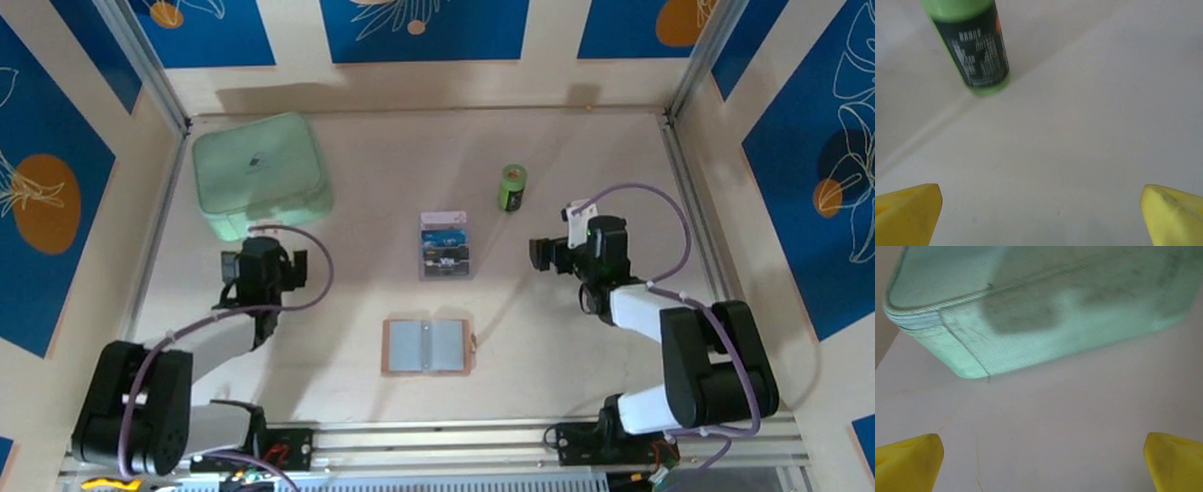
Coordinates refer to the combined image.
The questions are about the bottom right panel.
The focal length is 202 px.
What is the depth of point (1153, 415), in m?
0.15
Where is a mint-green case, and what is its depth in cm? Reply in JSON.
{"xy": [1044, 307], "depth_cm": 13.7}
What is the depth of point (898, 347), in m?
0.26
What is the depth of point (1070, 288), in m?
0.13
